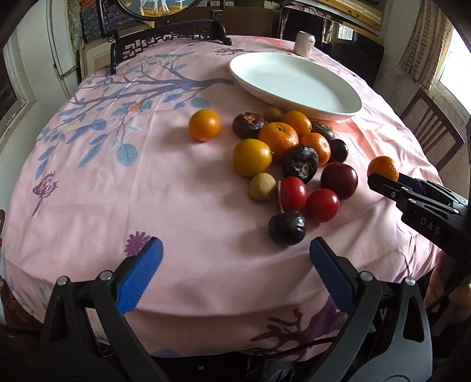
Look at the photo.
Question: Of the two sideways gaps around the bright red round fruit seen at (323, 204), is the gap to the left border the smaller one?
Answer: no

Question: Starting from the centre of the picture, which direction leads toward the pink patterned cloth seen at (115, 173), right or left?
Answer: left

